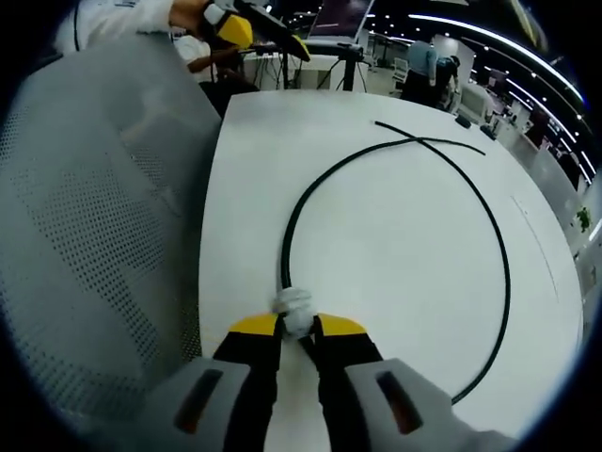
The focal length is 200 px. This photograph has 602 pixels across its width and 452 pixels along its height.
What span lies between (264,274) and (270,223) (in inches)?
1.85

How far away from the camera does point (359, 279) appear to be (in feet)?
0.462

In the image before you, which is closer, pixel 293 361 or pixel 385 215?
pixel 293 361

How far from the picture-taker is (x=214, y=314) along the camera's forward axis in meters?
0.119

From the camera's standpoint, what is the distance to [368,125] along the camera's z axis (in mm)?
310

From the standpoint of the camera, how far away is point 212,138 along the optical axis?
0.272 m

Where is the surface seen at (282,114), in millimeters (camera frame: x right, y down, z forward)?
(-34, -206, 320)

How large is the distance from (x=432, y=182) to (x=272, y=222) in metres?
0.218

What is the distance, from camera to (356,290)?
5.35 inches

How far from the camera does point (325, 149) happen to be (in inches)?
9.68

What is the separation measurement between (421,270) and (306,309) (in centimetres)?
10.6

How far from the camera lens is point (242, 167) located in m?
0.217

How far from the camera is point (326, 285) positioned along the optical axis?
5.42 inches

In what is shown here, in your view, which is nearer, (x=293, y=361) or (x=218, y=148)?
(x=293, y=361)

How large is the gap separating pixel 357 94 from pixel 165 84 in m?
0.477

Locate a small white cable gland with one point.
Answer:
[293, 305]

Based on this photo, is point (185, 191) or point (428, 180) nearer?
point (185, 191)

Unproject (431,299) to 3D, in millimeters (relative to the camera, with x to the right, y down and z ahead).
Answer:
(106, 60, 129)
